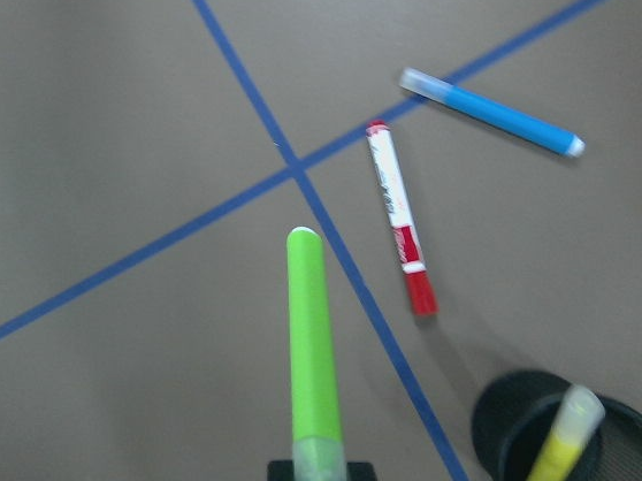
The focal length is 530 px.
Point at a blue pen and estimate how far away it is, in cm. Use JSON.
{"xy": [541, 132], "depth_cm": 37.6}
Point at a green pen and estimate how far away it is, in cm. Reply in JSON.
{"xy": [318, 457], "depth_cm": 13.3}
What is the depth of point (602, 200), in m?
0.374
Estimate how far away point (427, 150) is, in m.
0.404
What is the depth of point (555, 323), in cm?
36.7
